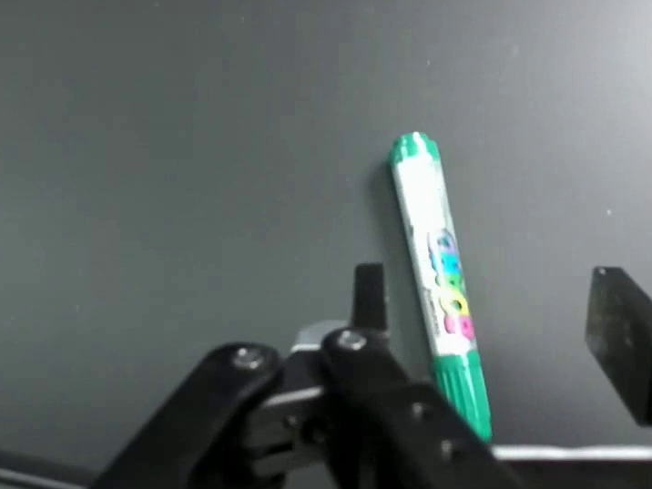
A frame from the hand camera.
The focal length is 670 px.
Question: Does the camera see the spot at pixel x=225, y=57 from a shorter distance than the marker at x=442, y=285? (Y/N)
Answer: N

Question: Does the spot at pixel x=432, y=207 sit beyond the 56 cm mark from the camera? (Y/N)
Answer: N

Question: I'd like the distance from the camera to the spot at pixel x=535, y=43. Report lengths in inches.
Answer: 10.8

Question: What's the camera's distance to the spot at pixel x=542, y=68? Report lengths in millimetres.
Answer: 271

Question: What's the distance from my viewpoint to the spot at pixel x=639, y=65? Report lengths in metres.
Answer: 0.264

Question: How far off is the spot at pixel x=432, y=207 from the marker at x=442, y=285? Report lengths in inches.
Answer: 1.2

